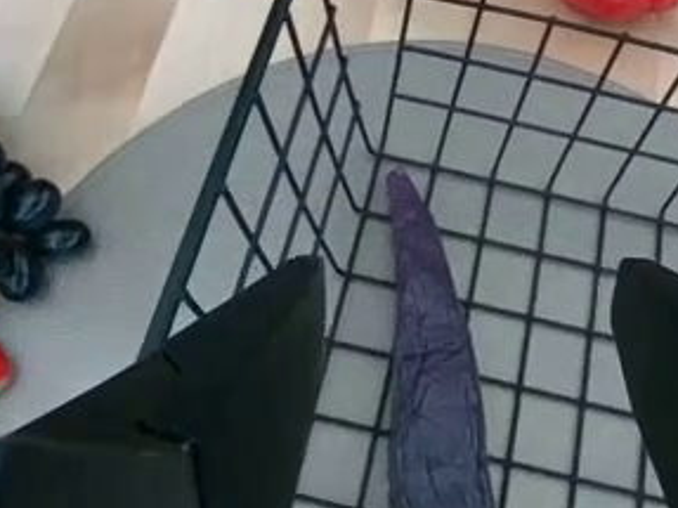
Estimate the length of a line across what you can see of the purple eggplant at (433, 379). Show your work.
Real size ≈ 3.2 cm
Edges: (389, 379), (477, 379)
Apparent size = 477 - 389 = 88 px
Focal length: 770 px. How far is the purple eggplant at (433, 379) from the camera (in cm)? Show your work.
Distance = focal length * real size / apparent size = 770 * 3.2 / 88 = 28.0 cm
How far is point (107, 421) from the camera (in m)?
0.06
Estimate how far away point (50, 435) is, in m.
0.06
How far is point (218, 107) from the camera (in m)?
0.35
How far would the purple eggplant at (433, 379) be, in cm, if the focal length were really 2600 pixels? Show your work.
Distance = focal length * real size / apparent size = 2600 * 3.2 / 88 = 94.5 cm
